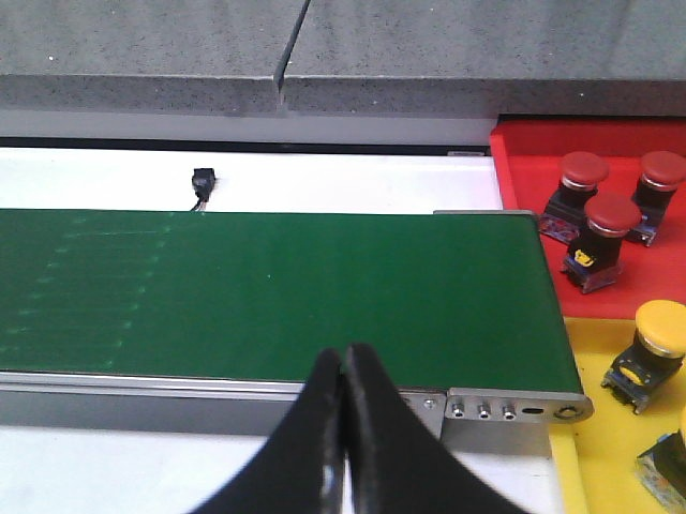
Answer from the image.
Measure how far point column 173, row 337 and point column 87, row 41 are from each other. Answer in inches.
16.4
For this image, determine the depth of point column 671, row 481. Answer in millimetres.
299
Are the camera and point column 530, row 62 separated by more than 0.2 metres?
Yes.
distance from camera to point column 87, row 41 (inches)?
23.1
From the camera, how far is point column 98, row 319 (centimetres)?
34.9
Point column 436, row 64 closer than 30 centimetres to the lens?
No.
